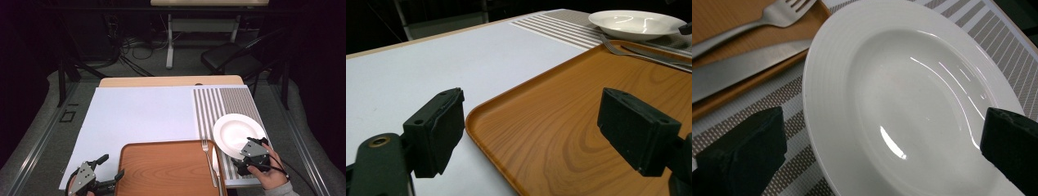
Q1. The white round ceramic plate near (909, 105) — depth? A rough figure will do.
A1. roughly 18 centimeters

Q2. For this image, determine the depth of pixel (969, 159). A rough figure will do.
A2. roughly 17 centimeters

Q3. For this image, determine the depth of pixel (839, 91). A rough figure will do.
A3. roughly 13 centimeters

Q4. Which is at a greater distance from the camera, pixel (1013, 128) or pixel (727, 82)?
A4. pixel (727, 82)

